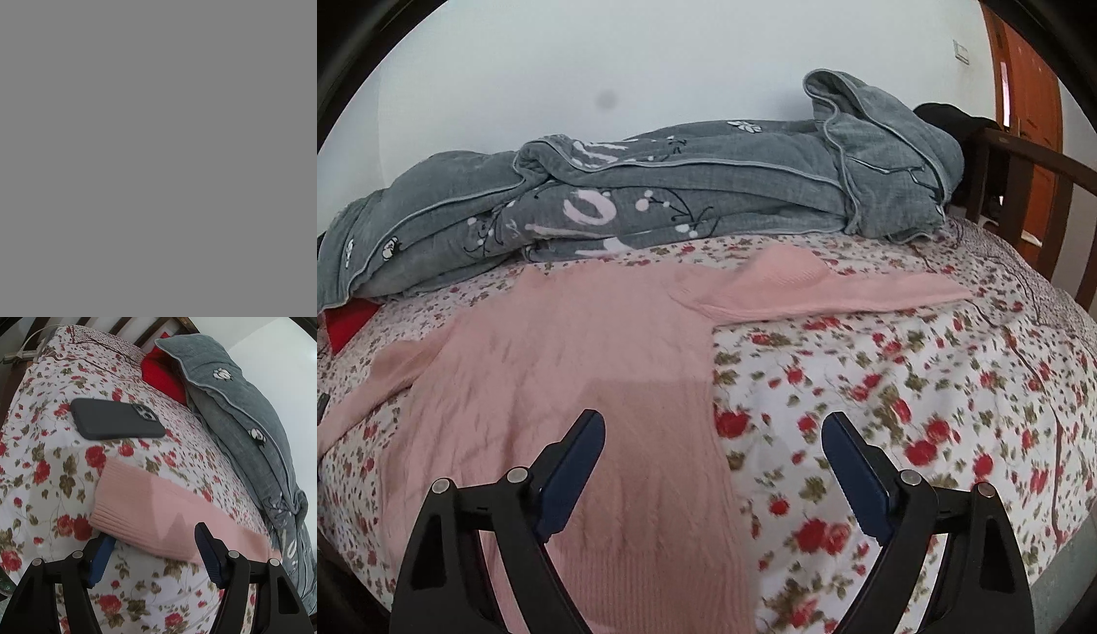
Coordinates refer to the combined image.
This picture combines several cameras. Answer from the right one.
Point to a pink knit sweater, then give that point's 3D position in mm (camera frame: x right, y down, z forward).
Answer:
[560,370], at (-152, 37, 271)

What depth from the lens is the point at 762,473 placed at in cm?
18.4

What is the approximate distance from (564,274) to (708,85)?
1.985 ft

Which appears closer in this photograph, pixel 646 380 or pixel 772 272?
pixel 646 380

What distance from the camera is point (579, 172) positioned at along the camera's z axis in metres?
0.450

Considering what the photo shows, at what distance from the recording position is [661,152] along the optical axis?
0.465m

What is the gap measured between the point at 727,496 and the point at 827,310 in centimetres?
22.9

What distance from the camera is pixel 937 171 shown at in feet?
1.237

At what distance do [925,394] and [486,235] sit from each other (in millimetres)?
690

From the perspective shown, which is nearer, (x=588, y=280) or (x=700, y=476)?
(x=700, y=476)

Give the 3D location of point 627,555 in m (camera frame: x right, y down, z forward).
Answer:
(-0.054, 0.141, 0.147)

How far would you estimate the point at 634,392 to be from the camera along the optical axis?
0.249 meters

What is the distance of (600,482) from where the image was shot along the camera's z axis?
184 mm

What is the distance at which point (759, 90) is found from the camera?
596mm

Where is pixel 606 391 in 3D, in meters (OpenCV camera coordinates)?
(-0.094, 0.051, 0.250)

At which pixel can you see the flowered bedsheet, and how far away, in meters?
[901, 390], 0.194 meters

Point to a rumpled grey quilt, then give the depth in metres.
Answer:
[658, 195], 0.458 metres

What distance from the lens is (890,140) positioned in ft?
1.279

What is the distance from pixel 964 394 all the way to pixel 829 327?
160 mm

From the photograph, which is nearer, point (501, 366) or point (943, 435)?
point (943, 435)
